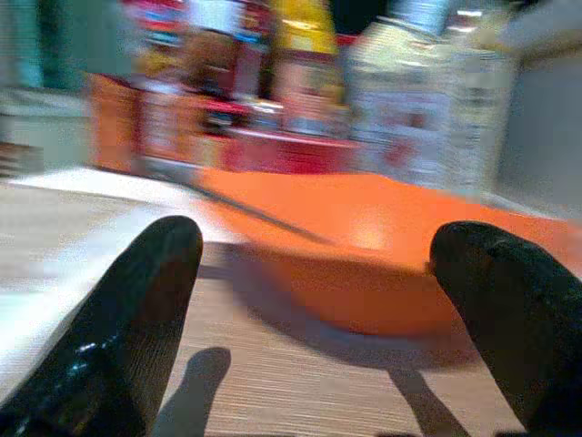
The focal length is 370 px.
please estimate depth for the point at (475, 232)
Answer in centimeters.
8.5cm.
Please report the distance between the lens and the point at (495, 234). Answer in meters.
0.082m.
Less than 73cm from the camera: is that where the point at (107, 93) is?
Yes.
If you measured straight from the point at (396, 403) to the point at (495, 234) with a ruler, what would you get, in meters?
0.082m.
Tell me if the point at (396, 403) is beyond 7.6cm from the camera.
Yes.
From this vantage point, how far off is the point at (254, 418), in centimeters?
11.8cm.
